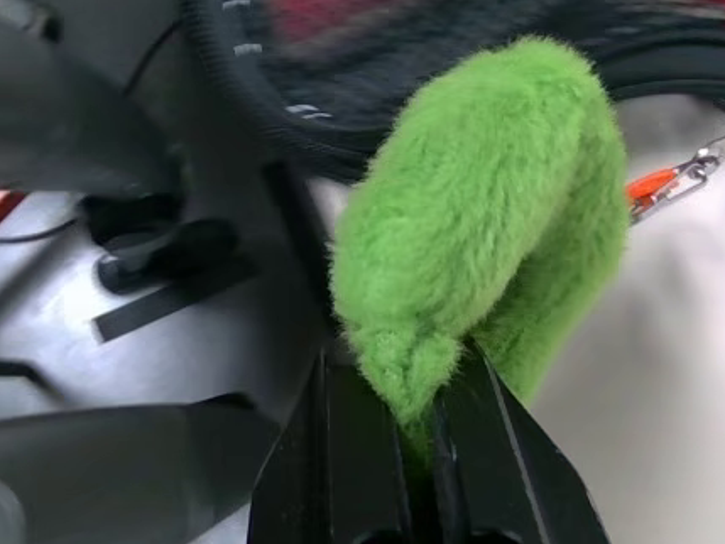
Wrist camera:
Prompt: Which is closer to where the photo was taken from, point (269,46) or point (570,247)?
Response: Point (570,247).

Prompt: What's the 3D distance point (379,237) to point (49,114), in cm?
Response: Around 37.1 cm.

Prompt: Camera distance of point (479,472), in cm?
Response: Around 6.8 cm.

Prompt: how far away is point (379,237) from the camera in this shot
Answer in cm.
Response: Around 7.4 cm.

